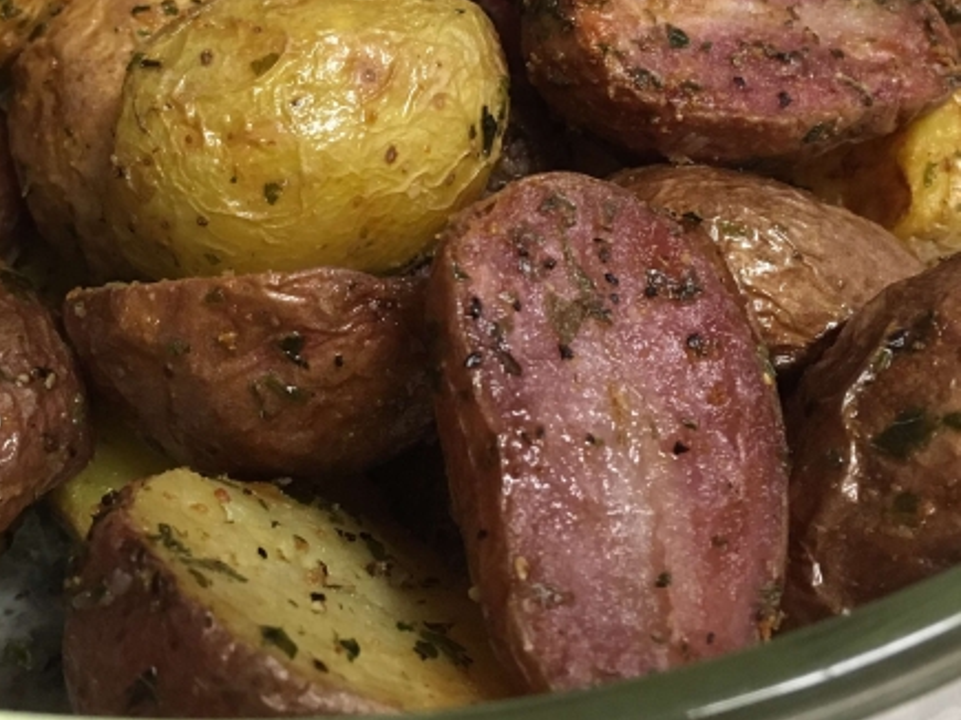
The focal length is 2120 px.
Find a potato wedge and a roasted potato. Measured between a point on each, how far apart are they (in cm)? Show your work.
Potato wedge: at (263, 610), depth ≈ 20.8 cm
Roasted potato: at (606, 436), depth ≈ 21.6 cm
Difference in the image plane ≈ 3.8 cm
Depth difference = 21.6 - 20.8 = 0.8 cm
Distance = √(difference in the image plane² + depth difference²) = √(3.8² + 0.8²) = 3.9 cm
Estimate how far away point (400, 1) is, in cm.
24.7
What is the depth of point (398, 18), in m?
0.245
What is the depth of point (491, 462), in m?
0.211
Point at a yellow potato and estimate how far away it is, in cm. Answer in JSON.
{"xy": [308, 129], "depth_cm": 23.9}
